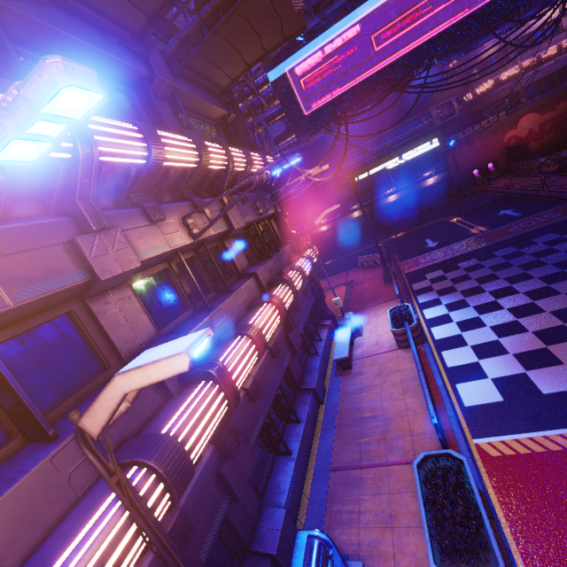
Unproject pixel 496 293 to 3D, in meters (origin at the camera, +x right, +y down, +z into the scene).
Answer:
(9.19, 0.44, 12.23)

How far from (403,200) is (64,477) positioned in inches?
1672

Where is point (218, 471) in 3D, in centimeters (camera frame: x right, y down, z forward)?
(-121, 349, 525)

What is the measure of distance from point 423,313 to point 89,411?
45.7 ft

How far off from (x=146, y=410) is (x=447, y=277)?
16.1 m

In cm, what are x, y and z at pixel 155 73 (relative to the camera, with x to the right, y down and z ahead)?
(-361, -593, 799)

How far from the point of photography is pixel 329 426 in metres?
9.20

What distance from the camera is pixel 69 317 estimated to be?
462 cm

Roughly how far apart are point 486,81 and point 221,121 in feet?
119

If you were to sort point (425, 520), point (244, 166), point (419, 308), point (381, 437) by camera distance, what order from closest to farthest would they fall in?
point (425, 520), point (381, 437), point (244, 166), point (419, 308)

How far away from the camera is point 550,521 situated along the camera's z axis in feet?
16.6

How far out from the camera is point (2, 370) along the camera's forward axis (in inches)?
128

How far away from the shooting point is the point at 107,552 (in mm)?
2746

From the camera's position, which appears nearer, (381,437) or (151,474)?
(151,474)

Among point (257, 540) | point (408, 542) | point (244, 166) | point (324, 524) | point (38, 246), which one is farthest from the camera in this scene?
point (244, 166)

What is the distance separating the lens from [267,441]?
7.85 meters

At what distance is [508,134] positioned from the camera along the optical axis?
32.8 m

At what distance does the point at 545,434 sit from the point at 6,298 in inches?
402

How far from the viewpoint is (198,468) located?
4.98 meters

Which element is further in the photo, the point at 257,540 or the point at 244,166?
the point at 244,166

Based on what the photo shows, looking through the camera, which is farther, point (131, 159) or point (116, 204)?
point (116, 204)

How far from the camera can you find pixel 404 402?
28.7 ft

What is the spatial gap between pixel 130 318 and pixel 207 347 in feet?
13.0
